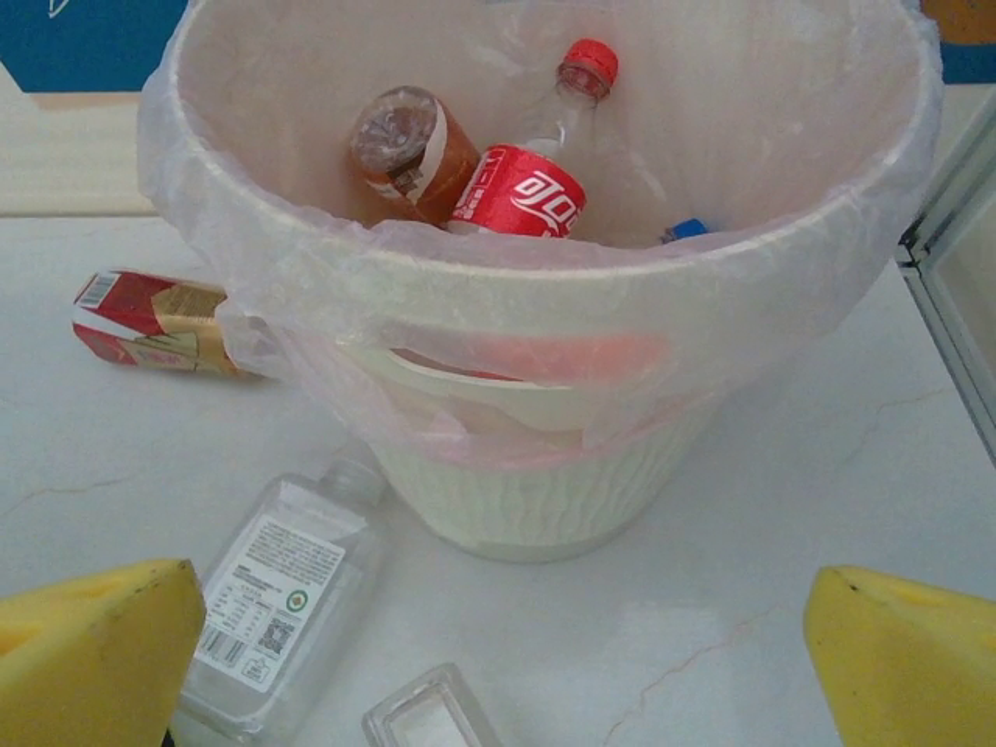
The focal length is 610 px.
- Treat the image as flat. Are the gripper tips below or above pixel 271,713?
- The gripper tips appear above pixel 271,713 in the image.
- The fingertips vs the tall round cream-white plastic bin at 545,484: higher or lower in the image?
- The fingertips are lower in the image.
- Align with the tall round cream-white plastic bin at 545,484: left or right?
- Confirmed: right.
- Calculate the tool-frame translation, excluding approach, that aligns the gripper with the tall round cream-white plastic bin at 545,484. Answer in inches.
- The gripper should go 0.8 inches right and 3.8 inches down.
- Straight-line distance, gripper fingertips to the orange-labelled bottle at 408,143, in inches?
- It's 10.8 inches.
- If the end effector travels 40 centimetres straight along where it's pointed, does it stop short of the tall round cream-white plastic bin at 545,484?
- no
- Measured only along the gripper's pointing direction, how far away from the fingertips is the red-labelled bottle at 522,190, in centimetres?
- The red-labelled bottle at 522,190 is 24.1 centimetres ahead.
